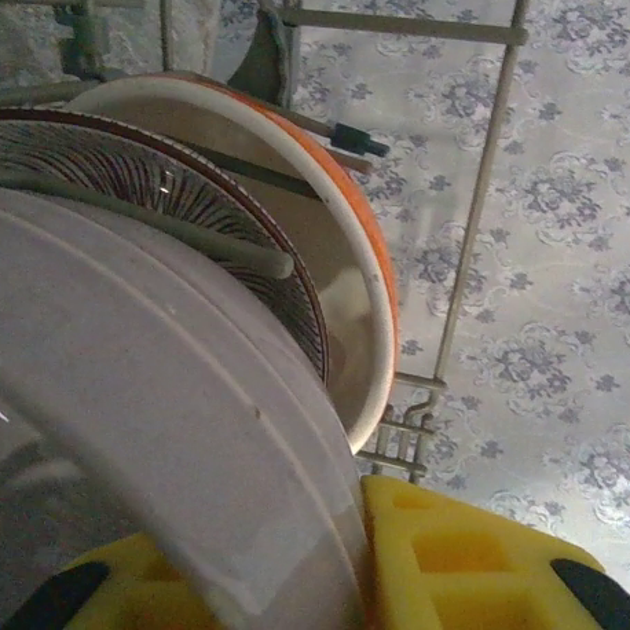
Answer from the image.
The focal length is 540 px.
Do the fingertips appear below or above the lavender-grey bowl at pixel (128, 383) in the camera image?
Below
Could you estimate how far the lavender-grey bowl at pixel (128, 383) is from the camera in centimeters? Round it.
Around 6 centimetres
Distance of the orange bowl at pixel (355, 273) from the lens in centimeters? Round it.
Around 14 centimetres
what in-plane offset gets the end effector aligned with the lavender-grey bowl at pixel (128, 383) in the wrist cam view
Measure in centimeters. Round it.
Left: 2 centimetres, up: 4 centimetres
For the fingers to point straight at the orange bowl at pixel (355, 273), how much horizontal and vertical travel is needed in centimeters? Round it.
Right: 1 centimetre, up: 2 centimetres
